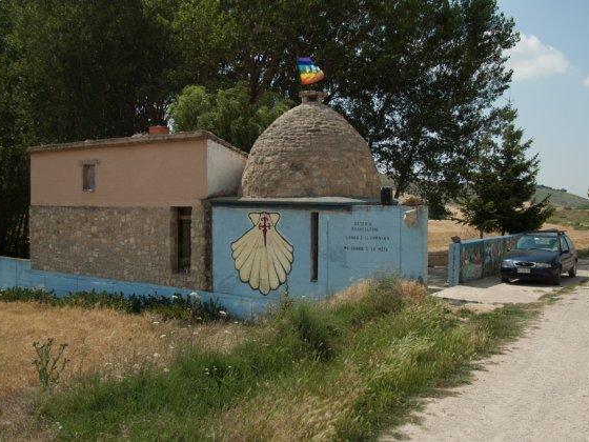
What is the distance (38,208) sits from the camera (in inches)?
786

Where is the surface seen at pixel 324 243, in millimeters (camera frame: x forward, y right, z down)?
(13940, 746, 563)

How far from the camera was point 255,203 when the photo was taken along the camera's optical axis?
14801 mm

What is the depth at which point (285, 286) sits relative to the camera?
14.5 meters

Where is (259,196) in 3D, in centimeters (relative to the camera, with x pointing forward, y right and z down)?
(1532, -97, -68)

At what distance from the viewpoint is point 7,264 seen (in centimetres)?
2130

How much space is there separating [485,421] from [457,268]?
9.81m

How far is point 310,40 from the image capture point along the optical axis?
81.1ft

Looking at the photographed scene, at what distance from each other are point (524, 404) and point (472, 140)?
22.1m

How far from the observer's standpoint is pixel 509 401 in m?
6.10

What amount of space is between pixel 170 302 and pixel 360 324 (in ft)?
26.7

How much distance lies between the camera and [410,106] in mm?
25943

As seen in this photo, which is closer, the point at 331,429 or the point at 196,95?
the point at 331,429

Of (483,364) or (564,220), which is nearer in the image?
(483,364)

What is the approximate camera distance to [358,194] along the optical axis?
15733 mm

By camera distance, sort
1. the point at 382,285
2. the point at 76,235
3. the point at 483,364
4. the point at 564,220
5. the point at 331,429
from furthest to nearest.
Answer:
the point at 564,220 > the point at 76,235 > the point at 382,285 > the point at 483,364 > the point at 331,429

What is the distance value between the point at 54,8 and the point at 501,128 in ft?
67.9

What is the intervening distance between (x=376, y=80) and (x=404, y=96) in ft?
5.44

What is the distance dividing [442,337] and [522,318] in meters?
3.05

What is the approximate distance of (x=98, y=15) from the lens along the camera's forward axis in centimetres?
2437

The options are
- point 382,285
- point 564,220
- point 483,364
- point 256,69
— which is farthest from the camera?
point 564,220

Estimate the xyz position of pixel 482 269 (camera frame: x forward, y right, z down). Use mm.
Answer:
(16787, 5625, 1465)

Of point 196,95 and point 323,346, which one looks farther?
point 196,95
